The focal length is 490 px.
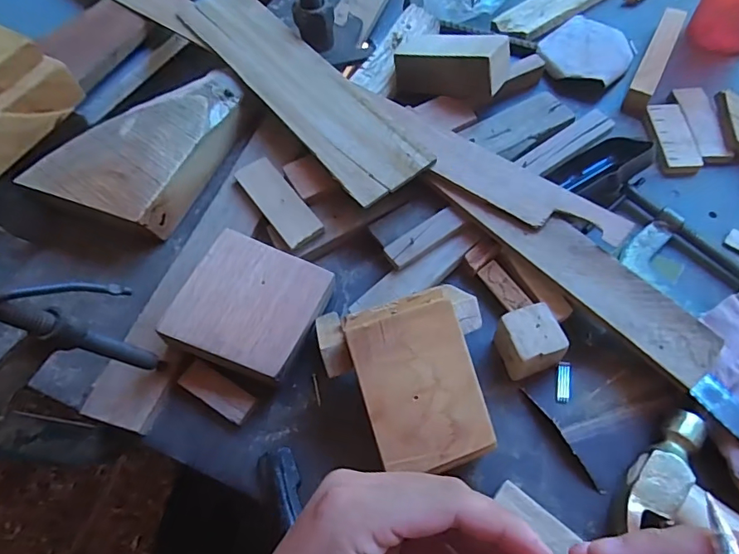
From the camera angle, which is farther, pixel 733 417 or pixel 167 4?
pixel 167 4

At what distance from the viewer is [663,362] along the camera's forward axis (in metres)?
0.308

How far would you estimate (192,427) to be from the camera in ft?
1.161

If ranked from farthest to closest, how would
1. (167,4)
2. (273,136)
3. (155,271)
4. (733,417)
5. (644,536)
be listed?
(167,4)
(273,136)
(155,271)
(733,417)
(644,536)

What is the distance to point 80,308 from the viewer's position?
1.346ft

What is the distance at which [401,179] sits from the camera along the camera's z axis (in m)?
0.387

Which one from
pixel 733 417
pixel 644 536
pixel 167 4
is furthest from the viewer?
pixel 167 4

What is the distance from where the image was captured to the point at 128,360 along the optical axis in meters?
0.331

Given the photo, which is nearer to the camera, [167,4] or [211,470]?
[211,470]

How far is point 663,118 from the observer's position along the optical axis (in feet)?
1.472

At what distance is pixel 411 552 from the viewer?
0.234 metres

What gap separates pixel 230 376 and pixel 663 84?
0.494m

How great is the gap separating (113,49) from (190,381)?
359 mm

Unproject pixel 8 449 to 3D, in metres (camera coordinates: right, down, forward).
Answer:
(-0.198, 0.096, 0.293)

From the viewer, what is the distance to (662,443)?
1.004ft

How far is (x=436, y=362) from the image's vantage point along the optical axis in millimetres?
303

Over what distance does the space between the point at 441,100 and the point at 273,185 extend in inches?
6.92

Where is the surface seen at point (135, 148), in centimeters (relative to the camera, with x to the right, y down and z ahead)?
(-18.9, -10.5, 42.2)

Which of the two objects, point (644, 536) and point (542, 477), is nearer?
point (644, 536)

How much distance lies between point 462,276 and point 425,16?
29.9 centimetres

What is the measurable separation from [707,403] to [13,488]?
3.742 ft

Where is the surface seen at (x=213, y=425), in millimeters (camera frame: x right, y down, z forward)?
(-107, 103, 352)

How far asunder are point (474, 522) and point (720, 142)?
432 mm
